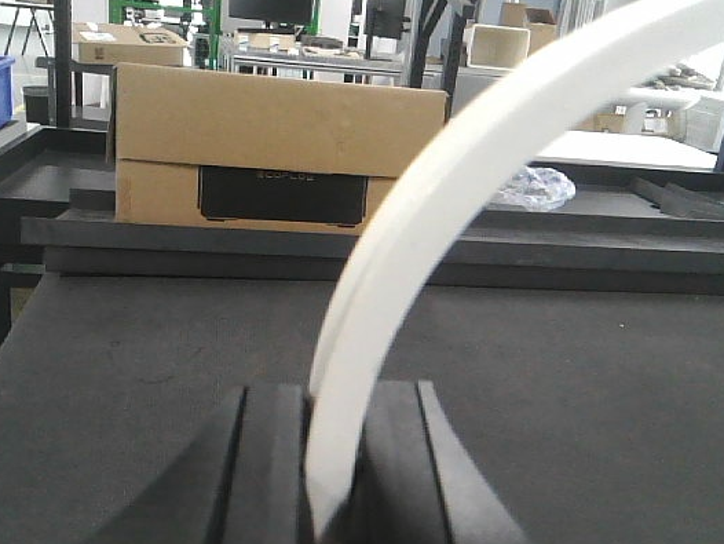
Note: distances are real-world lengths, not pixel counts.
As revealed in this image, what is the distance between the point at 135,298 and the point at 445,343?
411mm

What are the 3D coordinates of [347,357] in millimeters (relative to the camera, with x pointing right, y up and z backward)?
(-2, -11, -86)

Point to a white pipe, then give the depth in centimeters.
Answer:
(471, 161), 8.3 centimeters

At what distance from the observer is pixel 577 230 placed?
1.30m

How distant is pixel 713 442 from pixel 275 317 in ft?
1.68

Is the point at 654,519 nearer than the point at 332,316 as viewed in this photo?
No

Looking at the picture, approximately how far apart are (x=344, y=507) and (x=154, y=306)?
0.83 meters

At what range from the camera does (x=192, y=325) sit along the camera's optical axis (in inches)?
32.97

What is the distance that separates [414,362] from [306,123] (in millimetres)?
366

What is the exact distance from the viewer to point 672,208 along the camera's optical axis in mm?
1673

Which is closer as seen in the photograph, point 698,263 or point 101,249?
point 101,249

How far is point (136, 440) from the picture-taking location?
0.63 metres

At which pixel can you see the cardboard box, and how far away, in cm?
(266,141), 93.5 cm

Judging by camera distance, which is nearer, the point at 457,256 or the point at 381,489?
the point at 381,489

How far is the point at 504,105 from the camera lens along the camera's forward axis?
8.3 cm

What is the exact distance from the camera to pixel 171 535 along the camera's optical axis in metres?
0.07

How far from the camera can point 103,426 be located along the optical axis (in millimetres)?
640

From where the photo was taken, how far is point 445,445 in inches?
3.56

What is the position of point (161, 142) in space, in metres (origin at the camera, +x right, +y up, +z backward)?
(-0.274, 0.177, -0.905)
